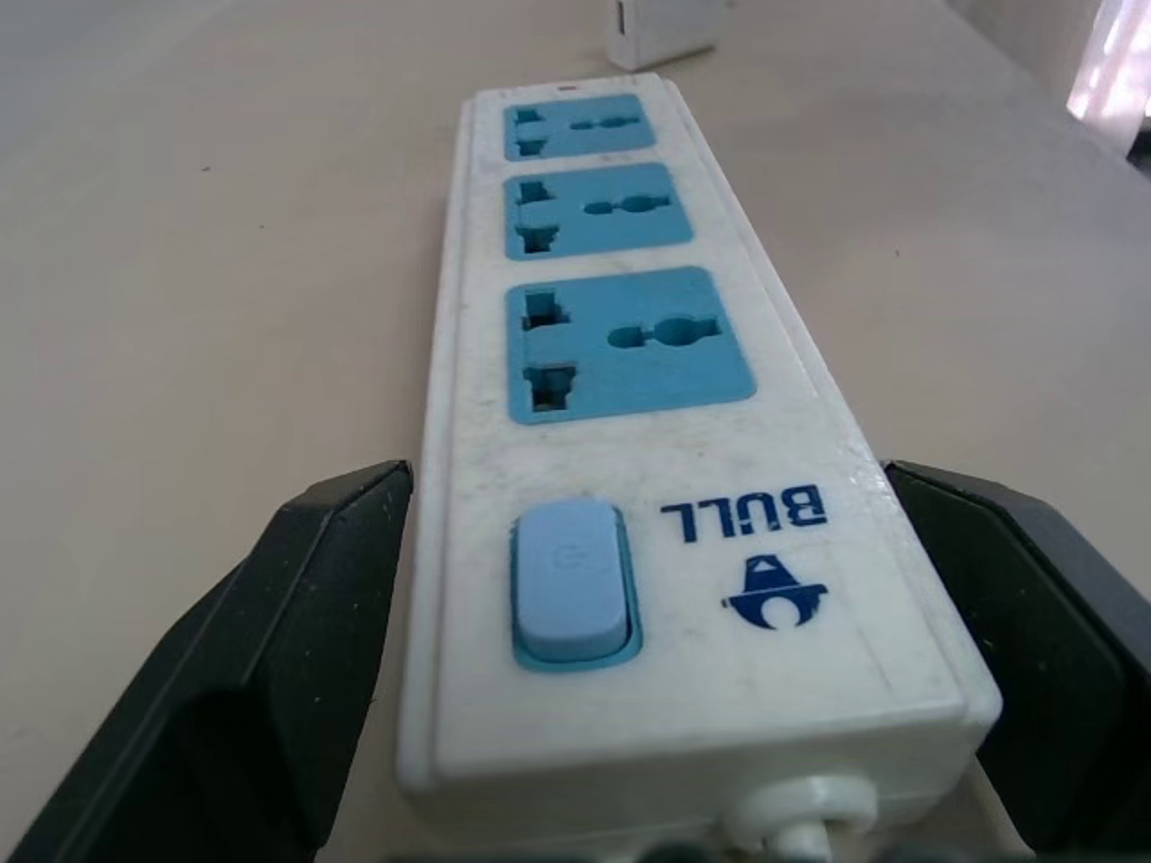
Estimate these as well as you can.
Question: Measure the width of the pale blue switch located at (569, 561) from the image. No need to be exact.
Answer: 11 mm.

